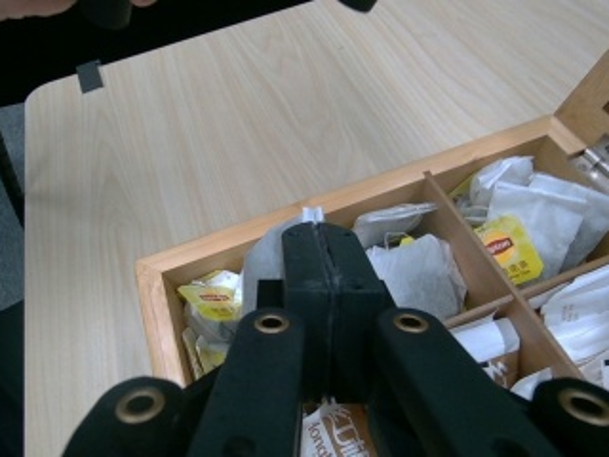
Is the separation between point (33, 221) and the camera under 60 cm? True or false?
True
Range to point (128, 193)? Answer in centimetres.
31.1
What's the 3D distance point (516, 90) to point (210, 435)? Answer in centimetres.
37.4
